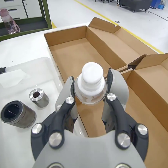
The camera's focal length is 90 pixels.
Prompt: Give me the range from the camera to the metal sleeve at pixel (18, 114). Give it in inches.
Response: Approximately 7 in.

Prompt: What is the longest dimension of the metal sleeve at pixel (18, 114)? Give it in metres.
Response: Approximately 0.08 m.

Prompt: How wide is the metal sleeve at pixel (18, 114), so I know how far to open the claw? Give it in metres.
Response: Approximately 0.05 m.

